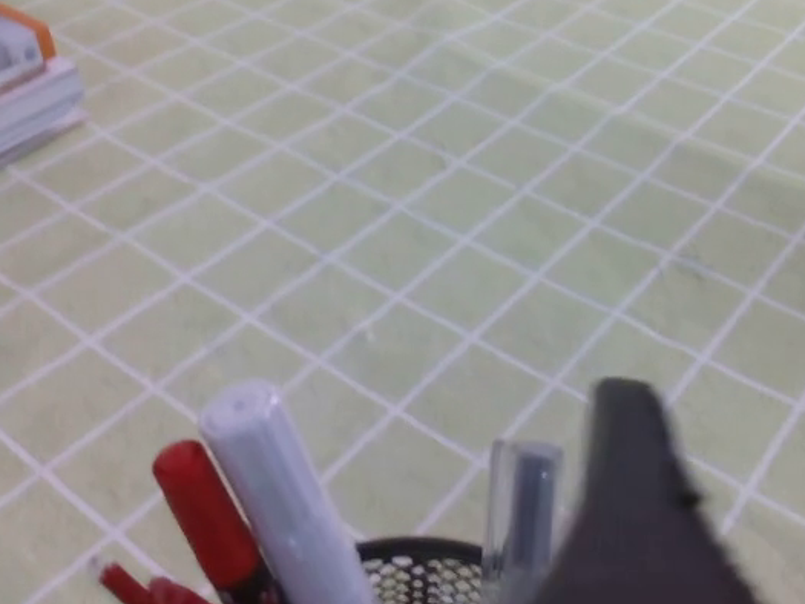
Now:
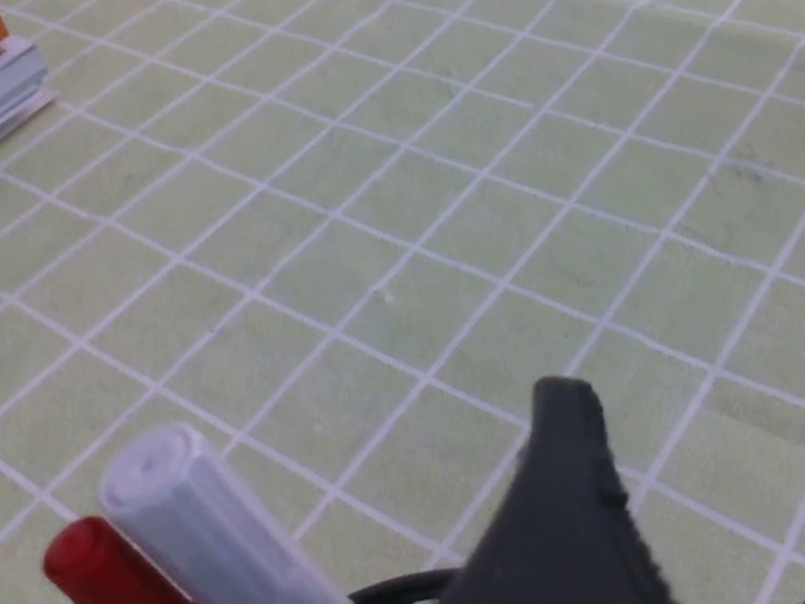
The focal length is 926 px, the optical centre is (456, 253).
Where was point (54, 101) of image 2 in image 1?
[83, 121]
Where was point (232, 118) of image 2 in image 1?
[245, 160]
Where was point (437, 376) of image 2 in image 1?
[406, 410]
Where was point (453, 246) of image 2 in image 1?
[431, 299]
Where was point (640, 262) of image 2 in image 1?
[591, 335]
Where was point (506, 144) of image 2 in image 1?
[488, 217]
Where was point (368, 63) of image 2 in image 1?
[373, 128]
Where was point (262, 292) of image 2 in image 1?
[258, 318]
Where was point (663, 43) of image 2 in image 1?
[633, 149]
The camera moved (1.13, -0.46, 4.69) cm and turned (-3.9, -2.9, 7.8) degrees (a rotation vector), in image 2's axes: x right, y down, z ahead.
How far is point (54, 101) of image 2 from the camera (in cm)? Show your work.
Same point in image 1: (83, 121)
Lens distortion: small
With the camera's turn undone = (83, 121) rotated by (3.9, 2.9, -7.8) degrees = (114, 108)
Parallax in x = 114 - 54 = 60 px
Pixels from centre = 114 - 456 = -342 px
Depth = (focal length * move right - pixels from centre * move ahead) / parallax = (926 * 1.13 - (-342) * 4.69) / 60 = (1046.38 - (-1603.98)) / 60 = 2650.36 / 60 = 44.2 cm
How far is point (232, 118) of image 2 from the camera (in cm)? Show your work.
Same point in image 1: (245, 160)
Lens distortion: small
With the camera's turn undone = (245, 160) rotated by (3.9, 2.9, -7.8) degrees = (277, 124)
Parallax in x = 277 - 232 = 45 px
Pixels from centre = 277 - 456 = -179 px
Depth = (focal length * move right - pixels from centre * move ahead) / parallax = (926 * 1.13 - (-179) * 4.69) / 45 = (1046.38 - (-839.51)) / 45 = 1885.89 / 45 = 41.9 cm
